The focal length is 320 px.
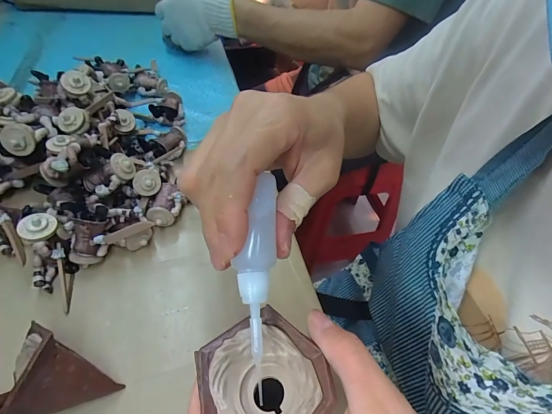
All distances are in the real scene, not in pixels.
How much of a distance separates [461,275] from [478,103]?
0.404 feet

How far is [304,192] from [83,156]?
226mm

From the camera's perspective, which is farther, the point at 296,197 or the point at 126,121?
the point at 126,121

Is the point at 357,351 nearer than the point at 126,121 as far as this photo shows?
Yes

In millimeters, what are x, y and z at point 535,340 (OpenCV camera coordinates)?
(139, 72, 170)

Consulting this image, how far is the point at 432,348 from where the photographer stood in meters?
0.20

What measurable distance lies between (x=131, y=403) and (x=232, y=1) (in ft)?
1.85

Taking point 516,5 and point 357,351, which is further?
point 516,5

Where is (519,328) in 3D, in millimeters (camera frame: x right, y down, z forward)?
(135, 67, 176)

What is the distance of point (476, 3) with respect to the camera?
0.782 feet

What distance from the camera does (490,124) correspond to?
0.709ft

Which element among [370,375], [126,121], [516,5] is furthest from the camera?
[126,121]

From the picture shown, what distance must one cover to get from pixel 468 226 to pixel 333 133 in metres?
0.12

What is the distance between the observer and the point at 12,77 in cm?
51.9

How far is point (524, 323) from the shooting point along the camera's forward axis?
176mm

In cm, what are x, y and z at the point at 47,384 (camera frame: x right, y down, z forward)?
(-14.5, 11.3, 20.1)

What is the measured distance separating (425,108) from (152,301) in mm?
298

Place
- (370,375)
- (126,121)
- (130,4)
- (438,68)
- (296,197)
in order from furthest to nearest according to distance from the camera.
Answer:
1. (130,4)
2. (126,121)
3. (438,68)
4. (296,197)
5. (370,375)

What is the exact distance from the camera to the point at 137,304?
0.28 metres

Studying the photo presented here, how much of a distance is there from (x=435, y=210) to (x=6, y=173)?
41.9 cm

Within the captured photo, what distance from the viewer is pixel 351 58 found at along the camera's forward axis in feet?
1.66

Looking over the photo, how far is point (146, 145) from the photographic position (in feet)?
1.27

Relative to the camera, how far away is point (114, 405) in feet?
0.76
